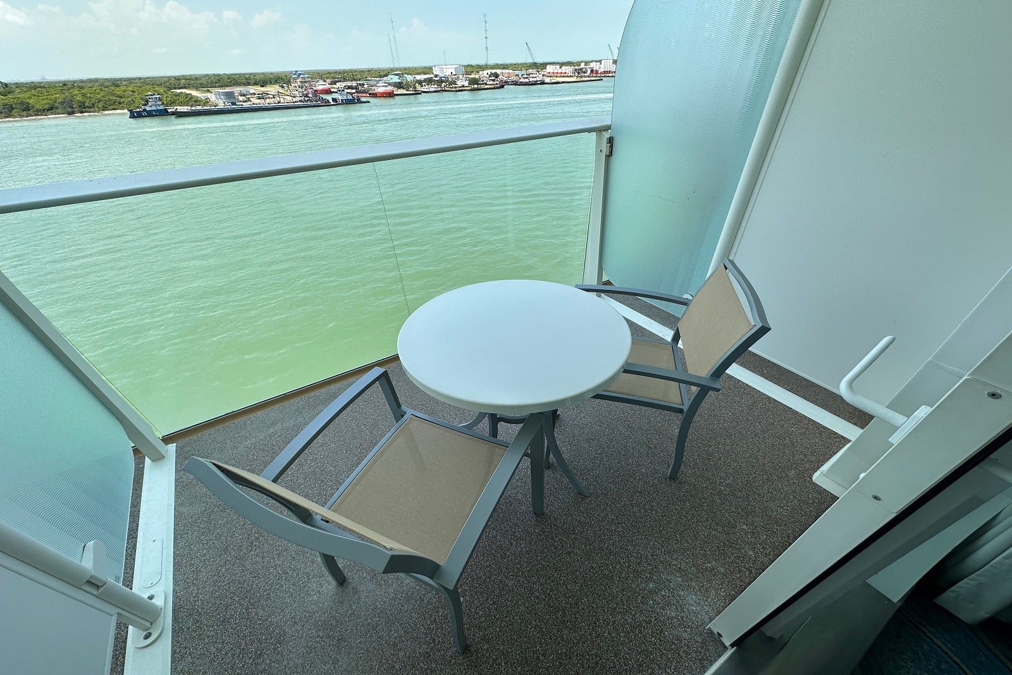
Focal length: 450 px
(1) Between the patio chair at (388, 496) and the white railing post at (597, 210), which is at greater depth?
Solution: The white railing post is more distant.
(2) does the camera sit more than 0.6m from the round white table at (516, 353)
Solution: yes
